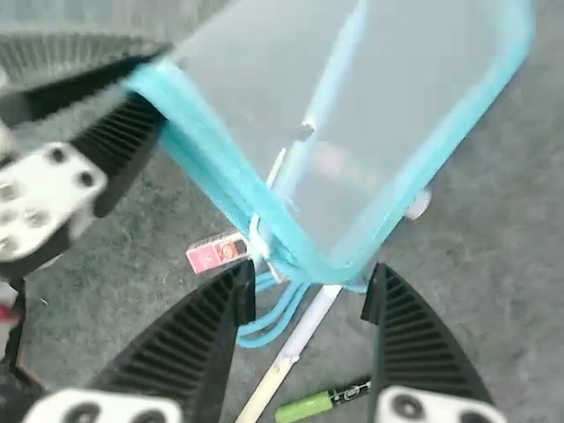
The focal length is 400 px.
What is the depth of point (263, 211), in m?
0.162
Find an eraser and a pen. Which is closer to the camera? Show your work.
Eraser: at (212, 253), depth ≈ 24.9 cm
Pen: at (322, 404), depth ≈ 27.5 cm
Depths: 24.9 < 27.5
Closer: eraser
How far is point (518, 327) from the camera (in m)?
0.287
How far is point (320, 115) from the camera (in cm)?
18.2
